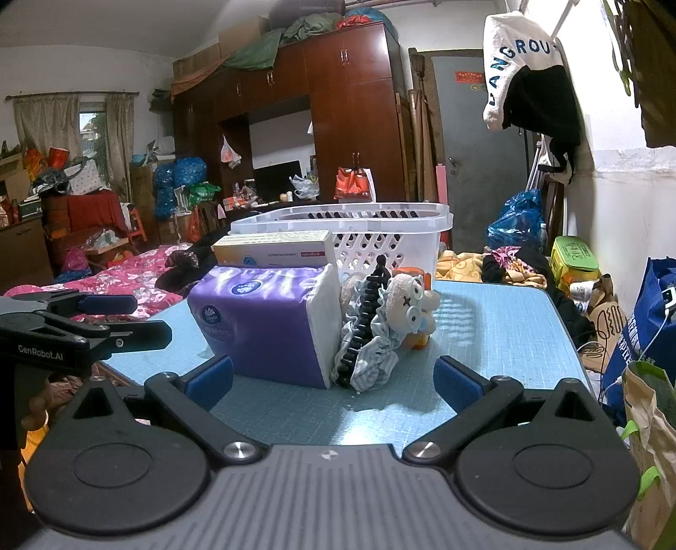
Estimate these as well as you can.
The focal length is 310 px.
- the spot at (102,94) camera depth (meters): 2.4
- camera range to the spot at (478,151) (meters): 2.3
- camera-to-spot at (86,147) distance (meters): 2.4
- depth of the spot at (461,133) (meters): 2.3
